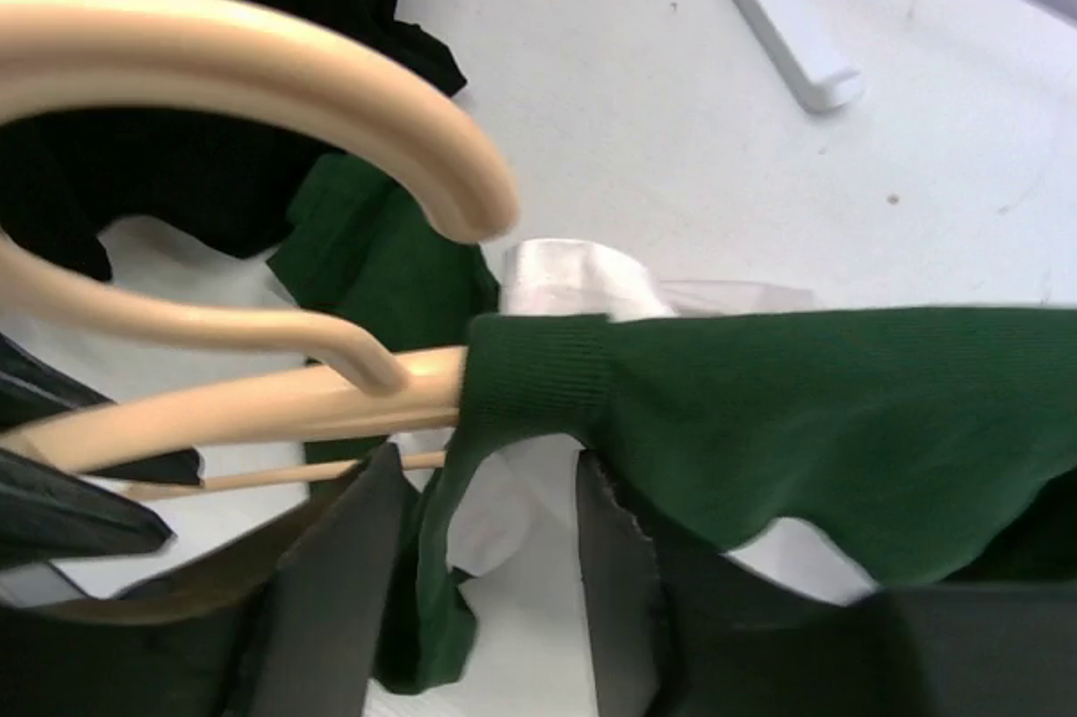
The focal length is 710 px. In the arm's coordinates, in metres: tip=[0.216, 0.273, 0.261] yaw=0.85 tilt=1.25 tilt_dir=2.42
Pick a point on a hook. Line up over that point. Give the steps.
Hook: at (211, 54)
Going straight down, the gripper lands at: (486, 466)
Error right in the image ≈ -0.021 m
Error up in the image ≈ 0.010 m
Image right, in the arm's axes = (cos(yaw), sin(yaw)) = (cos(0.85), sin(0.85)) = (0.660, 0.751)
Image up, in the arm's axes = (-sin(yaw), cos(yaw)) = (-0.751, 0.660)
Move = error right * image right + error up * image up = -0.021 * (0.660, 0.751) + 0.010 * (-0.751, 0.660) = (-0.021, -0.009) m
New position = tip + move = (0.216, 0.273) + (-0.021, -0.009) = (0.195, 0.264) m
Distance to move = sqrt((-0.021)^2 + (-0.009)^2) = 0.023 m
Lined up before the move (within 0.02 m)? 0.023 >= 0.02, so no
